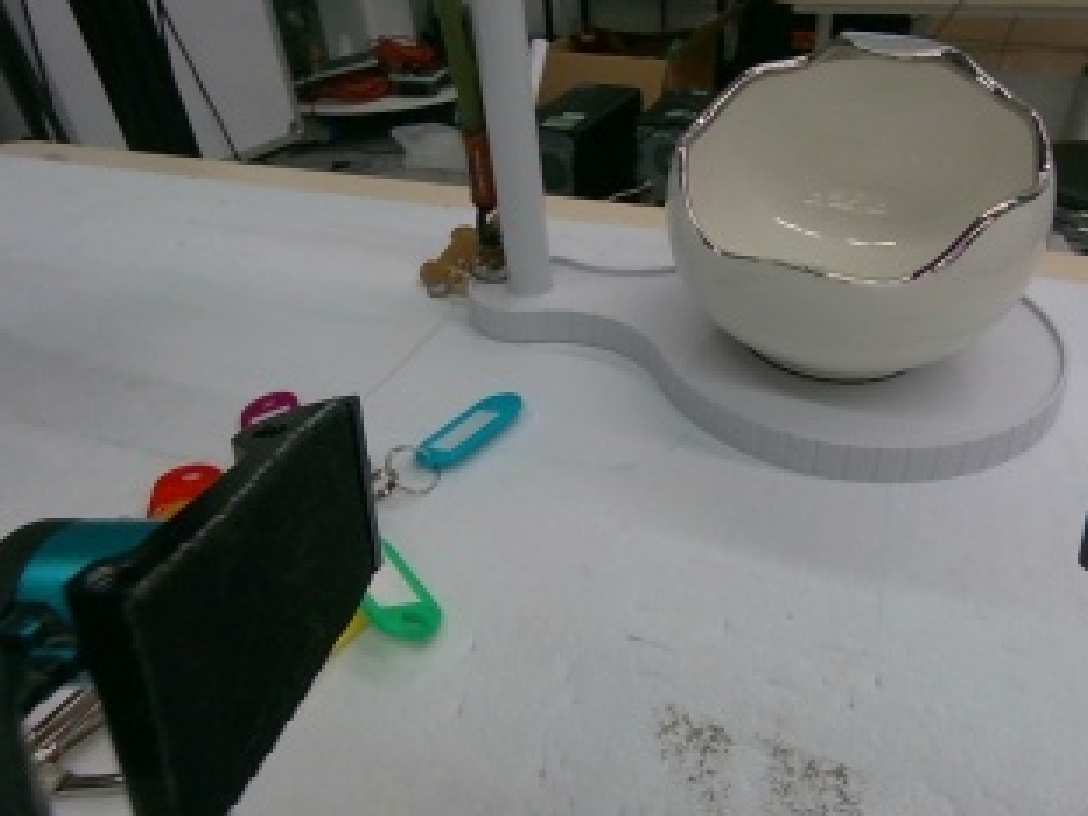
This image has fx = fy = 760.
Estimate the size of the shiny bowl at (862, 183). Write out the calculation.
True size ≈ 12.9 cm
Edges: (679, 271), (1046, 144)
Size in the image = √((1046 − 679)² + (271 − 144)²) = 388 px
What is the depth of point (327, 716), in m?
0.190
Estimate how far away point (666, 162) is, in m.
1.725
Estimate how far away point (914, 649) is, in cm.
20.3
